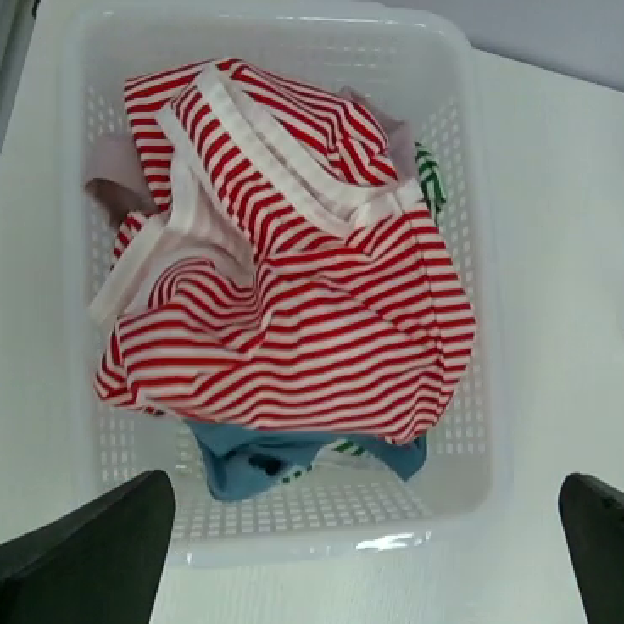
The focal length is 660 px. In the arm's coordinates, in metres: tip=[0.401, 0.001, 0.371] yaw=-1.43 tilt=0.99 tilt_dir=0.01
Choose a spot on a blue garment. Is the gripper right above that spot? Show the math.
Blue garment: at (248, 462)
Spot straight below the gripper: (287, 474)
Gap right in the picture ≈ -0.026 m
Gap up in the picture ≈ 0.008 m
Picture right, in the arm's axes = (cos(yaw), sin(yaw)) = (cos(-1.43), sin(-1.43)) = (0.140, -0.990)
Picture up, in the arm's axes = (-sin(yaw), cos(yaw)) = (0.990, 0.140)
Move = gap right · picture right + gap up · picture up = -0.026 · (0.140, -0.990) + 0.008 · (0.990, 0.140) = (0.004, 0.027) m
New position = tip + move = (0.401, 0.001) + (0.004, 0.027) = (0.405, 0.028) m
Distance to move = √(0.004² + 0.027²) = 0.027 m
Lined up (within 0.02 m)? 0.027 ≥ 0.02, so no
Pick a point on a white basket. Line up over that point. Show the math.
White basket: at (402, 58)
Spot straight below the gripper: (287, 474)
Gap right in the picture ≈ 0.069 m
Gap up in the picture ≈ 0.286 m
Picture right, in the arm's axes = (cos(yaw), sin(yaw)) = (cos(-1.43), sin(-1.43)) = (0.140, -0.990)
Picture up, in the arm's axes = (-sin(yaw), cos(yaw)) = (0.990, 0.140)
Move = gap right · picture right + gap up · picture up = 0.069 · (0.140, -0.990) + 0.286 · (0.990, 0.140) = (0.293, -0.028) m
New position = tip + move = (0.401, 0.001) + (0.293, -0.028) = (0.694, -0.027) m
Distance to move = √(0.293² + (-0.028)²) = 0.294 m
Already lined up (within 0.02 m)? 0.294 ≥ 0.02, so no
